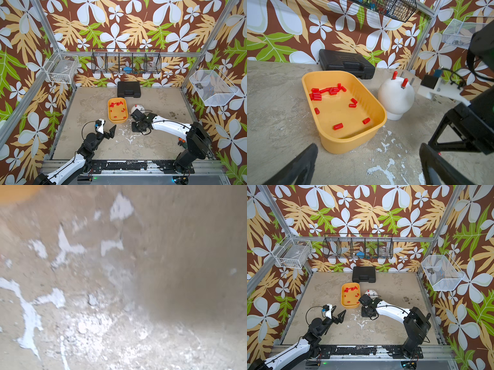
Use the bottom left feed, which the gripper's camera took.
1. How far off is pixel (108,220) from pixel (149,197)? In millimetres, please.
28 mm.
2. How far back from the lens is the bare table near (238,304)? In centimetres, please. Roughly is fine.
13 cm.
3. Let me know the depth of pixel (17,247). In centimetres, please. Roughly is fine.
16 cm.
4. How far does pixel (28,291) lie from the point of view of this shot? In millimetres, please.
161 mm.
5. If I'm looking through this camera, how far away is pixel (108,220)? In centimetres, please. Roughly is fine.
14 cm.
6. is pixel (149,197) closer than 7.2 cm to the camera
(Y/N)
N.
